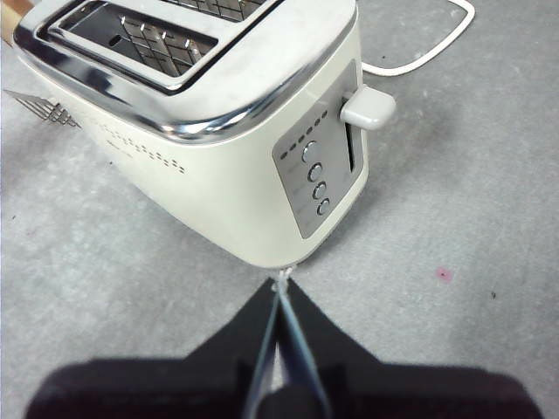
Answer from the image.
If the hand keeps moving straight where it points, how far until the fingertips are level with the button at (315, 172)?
13.8 cm
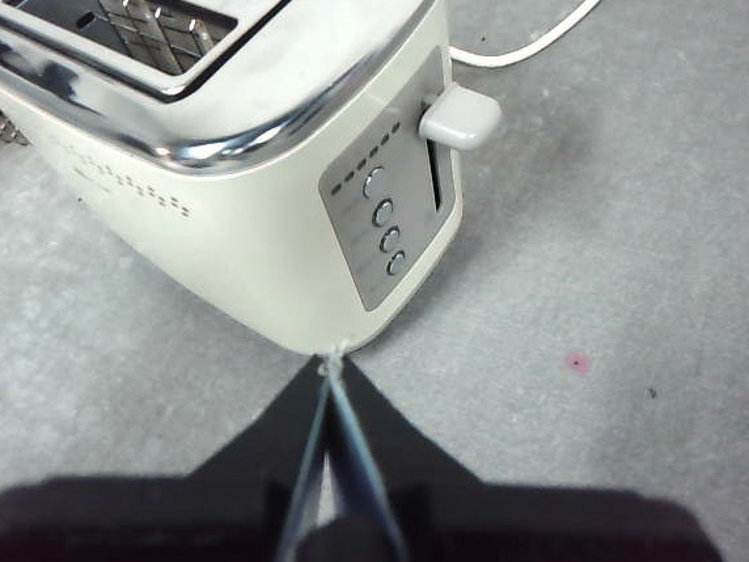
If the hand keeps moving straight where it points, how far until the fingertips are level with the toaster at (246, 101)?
9.7 cm
